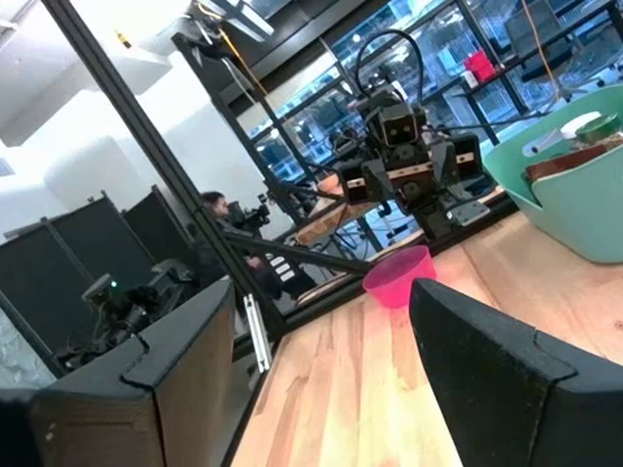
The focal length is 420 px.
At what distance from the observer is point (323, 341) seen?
702mm

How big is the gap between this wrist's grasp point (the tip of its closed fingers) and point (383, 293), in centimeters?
56.5

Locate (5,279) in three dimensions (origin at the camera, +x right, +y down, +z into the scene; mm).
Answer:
(-1956, 296, 2589)

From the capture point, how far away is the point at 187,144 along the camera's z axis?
120.77 inches

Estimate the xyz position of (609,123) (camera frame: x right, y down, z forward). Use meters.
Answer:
(0.349, -0.129, 0.508)

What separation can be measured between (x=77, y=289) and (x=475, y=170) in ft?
9.97

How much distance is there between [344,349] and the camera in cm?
62.7

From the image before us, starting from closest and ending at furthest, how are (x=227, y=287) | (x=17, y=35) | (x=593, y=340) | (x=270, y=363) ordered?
1. (x=227, y=287)
2. (x=593, y=340)
3. (x=270, y=363)
4. (x=17, y=35)

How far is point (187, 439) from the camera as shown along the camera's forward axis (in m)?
0.07

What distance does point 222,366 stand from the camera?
92 mm

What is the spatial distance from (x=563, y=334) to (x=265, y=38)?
3977 mm

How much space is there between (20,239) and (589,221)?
3.26 m

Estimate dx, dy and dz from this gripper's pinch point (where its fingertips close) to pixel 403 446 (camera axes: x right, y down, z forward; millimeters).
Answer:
(77, 176, 278)

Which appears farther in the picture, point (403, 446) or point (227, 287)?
point (403, 446)

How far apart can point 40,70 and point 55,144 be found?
61.5cm

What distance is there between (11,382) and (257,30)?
3150 mm

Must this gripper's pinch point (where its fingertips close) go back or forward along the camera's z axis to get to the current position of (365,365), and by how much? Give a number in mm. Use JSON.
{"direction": "forward", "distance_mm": 444}

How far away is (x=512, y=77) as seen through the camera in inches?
153.92

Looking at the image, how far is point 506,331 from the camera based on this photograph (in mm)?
77

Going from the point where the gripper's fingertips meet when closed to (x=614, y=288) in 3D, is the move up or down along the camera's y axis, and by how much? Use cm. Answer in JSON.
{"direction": "down", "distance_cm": 3.5}

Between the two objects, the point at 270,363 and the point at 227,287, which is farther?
the point at 270,363

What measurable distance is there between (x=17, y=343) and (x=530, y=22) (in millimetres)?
4689

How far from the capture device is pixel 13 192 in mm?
3376

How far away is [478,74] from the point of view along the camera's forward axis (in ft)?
12.75

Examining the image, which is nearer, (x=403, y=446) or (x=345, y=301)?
(x=403, y=446)

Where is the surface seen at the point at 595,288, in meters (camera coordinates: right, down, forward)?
(0.281, 0.055, 0.430)

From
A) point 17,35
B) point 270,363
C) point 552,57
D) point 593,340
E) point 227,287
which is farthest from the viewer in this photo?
point 552,57
